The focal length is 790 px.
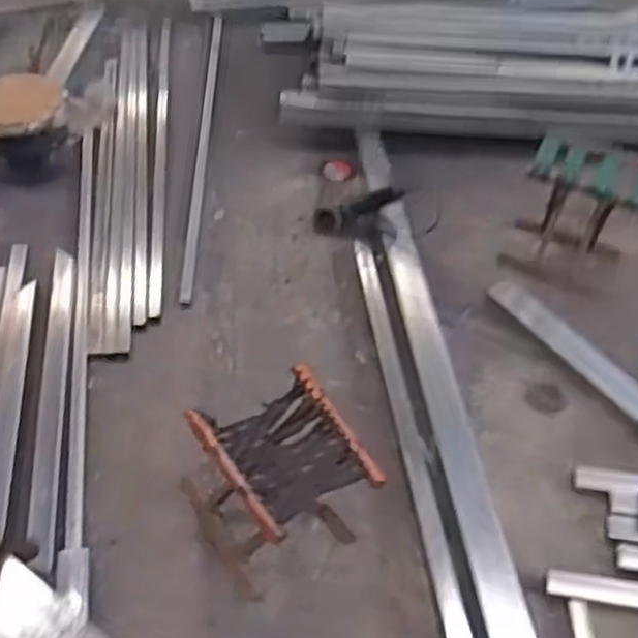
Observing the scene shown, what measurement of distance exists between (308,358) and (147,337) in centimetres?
38.5

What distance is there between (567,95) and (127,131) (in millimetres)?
1307

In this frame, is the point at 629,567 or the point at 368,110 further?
the point at 368,110

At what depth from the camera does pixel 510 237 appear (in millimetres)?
2214

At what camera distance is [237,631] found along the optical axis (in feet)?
4.562

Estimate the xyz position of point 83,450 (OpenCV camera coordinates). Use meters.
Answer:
(-0.491, 0.273, 1.606)

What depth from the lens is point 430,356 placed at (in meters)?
1.806

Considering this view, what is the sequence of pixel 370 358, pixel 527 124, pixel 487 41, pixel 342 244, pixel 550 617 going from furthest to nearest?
pixel 487 41 > pixel 527 124 > pixel 342 244 > pixel 370 358 > pixel 550 617

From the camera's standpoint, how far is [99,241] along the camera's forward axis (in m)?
2.021

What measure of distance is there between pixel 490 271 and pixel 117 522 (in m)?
1.243

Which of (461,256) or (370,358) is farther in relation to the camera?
(461,256)

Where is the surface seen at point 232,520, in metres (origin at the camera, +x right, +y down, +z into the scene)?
(-0.171, 0.397, 1.528)

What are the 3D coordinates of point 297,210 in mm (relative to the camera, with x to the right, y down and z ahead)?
(-61, -298, 2172)

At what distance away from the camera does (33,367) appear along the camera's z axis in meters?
1.694

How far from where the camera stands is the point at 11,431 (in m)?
1.573

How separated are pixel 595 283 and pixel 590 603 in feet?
3.028

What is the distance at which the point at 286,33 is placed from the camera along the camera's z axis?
9.224 feet

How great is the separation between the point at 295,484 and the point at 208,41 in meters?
1.922

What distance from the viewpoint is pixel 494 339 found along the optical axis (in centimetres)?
196.0

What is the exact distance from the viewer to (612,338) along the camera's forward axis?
2.141 meters

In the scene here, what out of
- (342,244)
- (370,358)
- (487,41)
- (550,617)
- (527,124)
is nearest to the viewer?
(550,617)

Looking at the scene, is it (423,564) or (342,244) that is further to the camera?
(342,244)

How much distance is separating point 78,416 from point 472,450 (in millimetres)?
835
